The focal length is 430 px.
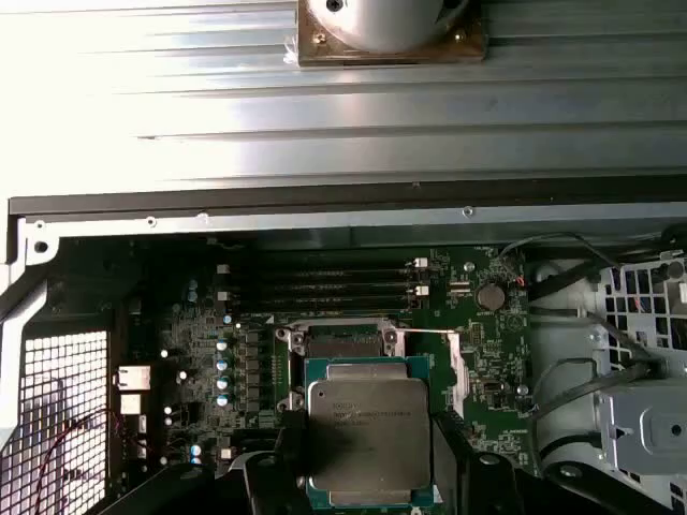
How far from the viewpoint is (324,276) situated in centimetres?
32.9

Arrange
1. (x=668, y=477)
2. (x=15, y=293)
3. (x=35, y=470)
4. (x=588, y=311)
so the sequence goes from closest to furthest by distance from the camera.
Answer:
(x=15, y=293), (x=35, y=470), (x=668, y=477), (x=588, y=311)

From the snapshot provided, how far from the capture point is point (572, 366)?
0.332 meters

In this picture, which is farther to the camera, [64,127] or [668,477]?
[64,127]

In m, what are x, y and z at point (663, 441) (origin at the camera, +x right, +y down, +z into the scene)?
(0.180, 0.100, 0.236)

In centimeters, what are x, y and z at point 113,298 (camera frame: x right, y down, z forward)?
(-14.9, 2.3, 27.3)

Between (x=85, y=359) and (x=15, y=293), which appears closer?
(x=15, y=293)

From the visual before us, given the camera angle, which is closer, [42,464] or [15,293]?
[15,293]

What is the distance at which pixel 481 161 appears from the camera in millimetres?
341

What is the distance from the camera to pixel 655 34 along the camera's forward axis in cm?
35.1

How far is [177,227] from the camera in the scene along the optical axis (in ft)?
0.607

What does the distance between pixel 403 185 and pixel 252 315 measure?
188mm

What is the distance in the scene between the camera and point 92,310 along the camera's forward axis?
260 mm

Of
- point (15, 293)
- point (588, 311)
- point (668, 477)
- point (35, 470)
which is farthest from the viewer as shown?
point (588, 311)

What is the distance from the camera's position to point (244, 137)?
34.8 cm

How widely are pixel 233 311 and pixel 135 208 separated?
15.5 centimetres

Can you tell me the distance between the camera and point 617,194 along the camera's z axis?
18.2 centimetres

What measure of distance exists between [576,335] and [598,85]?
0.206 metres

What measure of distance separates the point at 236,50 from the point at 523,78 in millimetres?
240

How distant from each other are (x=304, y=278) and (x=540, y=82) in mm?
252

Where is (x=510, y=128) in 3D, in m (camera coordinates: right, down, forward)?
(0.136, -0.110, 0.343)

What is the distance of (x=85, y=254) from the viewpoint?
22.6 cm

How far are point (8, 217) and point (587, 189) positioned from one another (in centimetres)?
25.4
